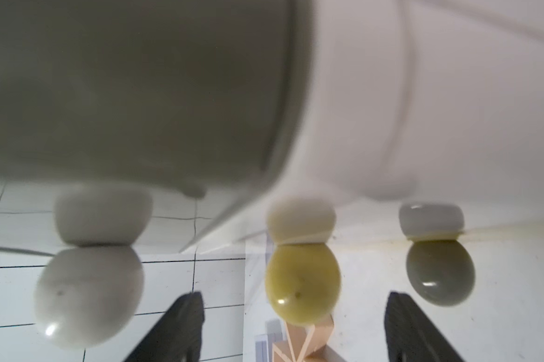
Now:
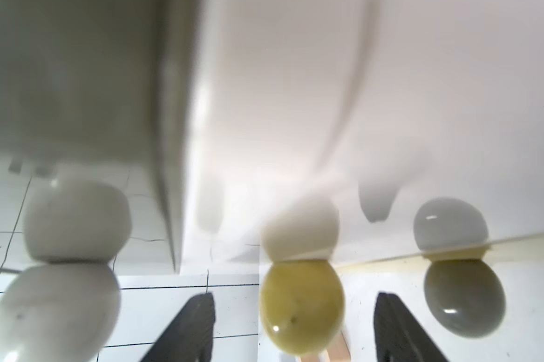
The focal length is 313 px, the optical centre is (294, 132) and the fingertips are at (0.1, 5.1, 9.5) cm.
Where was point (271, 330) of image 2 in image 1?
[276, 303]
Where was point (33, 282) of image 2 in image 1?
[68, 263]
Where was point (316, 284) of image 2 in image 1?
[317, 264]
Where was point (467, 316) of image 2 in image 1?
[443, 288]
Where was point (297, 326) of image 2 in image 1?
[301, 300]
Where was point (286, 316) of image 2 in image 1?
[290, 291]
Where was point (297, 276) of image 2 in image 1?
[300, 258]
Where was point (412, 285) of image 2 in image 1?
[392, 260]
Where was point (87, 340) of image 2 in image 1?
[118, 312]
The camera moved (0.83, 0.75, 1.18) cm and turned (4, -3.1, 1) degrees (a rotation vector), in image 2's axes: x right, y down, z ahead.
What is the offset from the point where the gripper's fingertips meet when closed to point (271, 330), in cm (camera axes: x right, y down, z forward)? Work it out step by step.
Match in image 1: (276, 303)
Lens distortion: small
With the camera's turn undone = (276, 303) rotated by (-4, 3.1, -1) degrees = (296, 332)
Shift in x = 296 - 271 = 25 px
Pixels from centre = 296 - 294 = 2 px
Depth = (focal length · move right - pixels from centre · move ahead) / shift = (313 · 0.83 - 2 · 1.18) / 25 = (259.79 - 2.36) / 25 = 257.43 / 25 = 10.3 cm
Right of the camera ≈ -0.7 cm
Down from the camera ≈ 6.1 cm
Offset = (right, down, depth) - fingertips = (-0.7, 6.1, 10.3) - (0.1, 5.1, 9.5) = (-0.8, 1.0, 0.8) cm
Would closing now pinch that exact spot? maybe
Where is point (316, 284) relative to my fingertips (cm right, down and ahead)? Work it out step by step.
Match in image 1: (317, 264)
Lens distortion: small
With the camera's turn undone = (317, 264) rotated by (-4, 3.1, -1) degrees = (338, 291)
Shift in x = 338 - 316 = 22 px
Pixels from centre = 338 - 294 = 44 px
Depth = (focal length · move right - pixels from centre · move ahead) / shift = (313 · 0.83 - 44 · 1.18) / 22 = (259.79 - 51.92) / 22 = 207.87 / 22 = 9.4 cm
Right of the camera ≈ 0.7 cm
Down from the camera ≈ 4.3 cm
Offset = (right, down, depth) - fingertips = (0.7, 4.3, 9.4) - (0.1, 5.1, 9.5) = (0.6, -0.8, -0.1) cm
Would closing now pinch that exact spot? yes
